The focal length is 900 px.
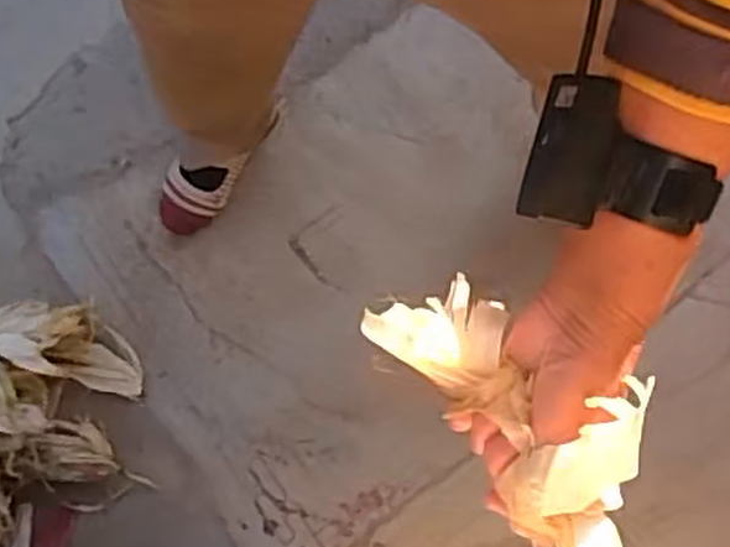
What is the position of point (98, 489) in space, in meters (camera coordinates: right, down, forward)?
(-0.354, 0.287, 1.202)

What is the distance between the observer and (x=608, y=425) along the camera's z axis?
16.87 inches

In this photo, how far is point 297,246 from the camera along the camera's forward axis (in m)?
1.320

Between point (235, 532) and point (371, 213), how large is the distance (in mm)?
488

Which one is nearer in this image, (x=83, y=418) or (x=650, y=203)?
(x=650, y=203)

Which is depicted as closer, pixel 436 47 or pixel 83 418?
pixel 83 418

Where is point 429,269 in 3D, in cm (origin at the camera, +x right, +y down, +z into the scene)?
(9.3, -0.6, 128.4)

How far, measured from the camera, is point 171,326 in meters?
1.301

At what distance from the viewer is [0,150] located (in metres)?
1.383

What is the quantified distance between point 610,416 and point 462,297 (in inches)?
4.35

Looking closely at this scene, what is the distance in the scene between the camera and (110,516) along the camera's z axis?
1226mm

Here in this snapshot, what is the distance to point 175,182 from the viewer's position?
4.376ft

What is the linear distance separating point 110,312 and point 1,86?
1.359ft

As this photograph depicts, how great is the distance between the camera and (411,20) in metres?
1.397

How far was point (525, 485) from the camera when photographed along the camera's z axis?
1.509ft

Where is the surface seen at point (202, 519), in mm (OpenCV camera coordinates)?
(-220, 332, 1214)

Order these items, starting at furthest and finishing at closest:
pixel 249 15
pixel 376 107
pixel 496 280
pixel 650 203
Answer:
pixel 376 107 > pixel 496 280 > pixel 249 15 > pixel 650 203

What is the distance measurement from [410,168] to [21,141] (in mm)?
581

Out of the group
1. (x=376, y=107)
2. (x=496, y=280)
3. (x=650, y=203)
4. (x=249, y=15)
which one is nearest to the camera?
(x=650, y=203)

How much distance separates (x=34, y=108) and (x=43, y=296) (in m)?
0.308

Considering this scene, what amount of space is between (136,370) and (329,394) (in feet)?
0.902

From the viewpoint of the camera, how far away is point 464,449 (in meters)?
1.193

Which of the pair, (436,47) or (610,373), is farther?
(436,47)
